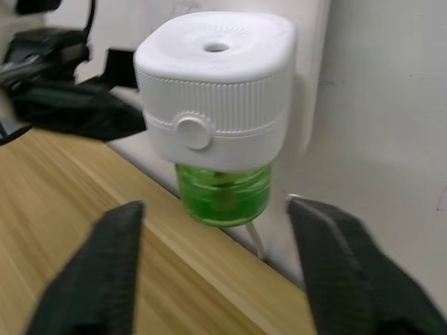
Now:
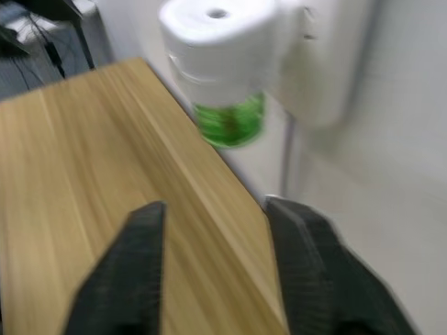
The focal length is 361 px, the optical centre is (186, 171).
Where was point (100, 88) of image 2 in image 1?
[24, 151]
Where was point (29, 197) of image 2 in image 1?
out of view
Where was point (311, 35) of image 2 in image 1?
moved
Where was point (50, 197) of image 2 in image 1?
out of view
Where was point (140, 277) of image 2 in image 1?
on the gripper
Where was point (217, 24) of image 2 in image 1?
moved
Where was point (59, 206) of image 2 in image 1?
[6, 292]
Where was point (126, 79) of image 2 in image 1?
[50, 136]
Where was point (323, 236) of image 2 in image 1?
on the gripper
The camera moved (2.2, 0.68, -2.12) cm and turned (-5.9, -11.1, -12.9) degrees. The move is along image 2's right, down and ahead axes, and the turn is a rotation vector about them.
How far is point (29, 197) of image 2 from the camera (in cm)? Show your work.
In image 1: out of view, so can't triangulate
Depth by eye ≈ 44.2 cm
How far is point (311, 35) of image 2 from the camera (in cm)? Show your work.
In image 1: it moved, so can't triangulate
Depth by eye ≈ 17.0 cm
